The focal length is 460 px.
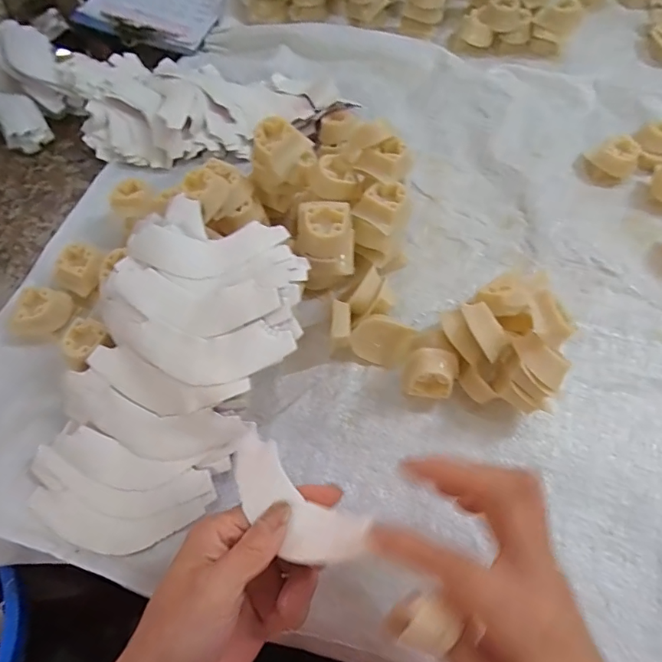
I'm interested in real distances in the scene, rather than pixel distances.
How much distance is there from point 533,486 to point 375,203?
234mm

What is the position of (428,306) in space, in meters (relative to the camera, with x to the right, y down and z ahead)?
(0.085, -0.021, 0.396)

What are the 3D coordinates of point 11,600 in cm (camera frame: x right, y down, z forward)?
(-26.0, 22.0, 37.3)

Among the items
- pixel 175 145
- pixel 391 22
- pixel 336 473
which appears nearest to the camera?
pixel 336 473

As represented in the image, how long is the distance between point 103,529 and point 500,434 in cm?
28.8

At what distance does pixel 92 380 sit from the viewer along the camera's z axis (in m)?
0.322

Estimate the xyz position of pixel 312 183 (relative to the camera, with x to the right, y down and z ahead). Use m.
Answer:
(-0.016, -0.123, 0.382)

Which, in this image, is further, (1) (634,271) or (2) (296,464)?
(1) (634,271)

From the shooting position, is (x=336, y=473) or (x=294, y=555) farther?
(x=336, y=473)

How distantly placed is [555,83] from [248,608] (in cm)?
60.7

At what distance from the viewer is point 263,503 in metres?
0.248

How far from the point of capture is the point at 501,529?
0.653 ft

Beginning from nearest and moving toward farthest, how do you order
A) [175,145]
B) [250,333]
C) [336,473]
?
[250,333], [336,473], [175,145]

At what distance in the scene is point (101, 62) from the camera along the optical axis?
20.15 inches

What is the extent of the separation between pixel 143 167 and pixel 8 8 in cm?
34.6

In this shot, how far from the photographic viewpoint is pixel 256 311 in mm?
298

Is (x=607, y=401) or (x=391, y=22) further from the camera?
(x=391, y=22)

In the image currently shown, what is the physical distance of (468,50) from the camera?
578 mm

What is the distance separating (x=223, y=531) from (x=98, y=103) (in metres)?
0.459

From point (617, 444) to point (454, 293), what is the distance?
0.553 feet

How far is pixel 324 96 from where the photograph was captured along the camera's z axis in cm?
47.2

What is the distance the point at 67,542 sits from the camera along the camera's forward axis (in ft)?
1.008

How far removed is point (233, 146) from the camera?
48.2cm
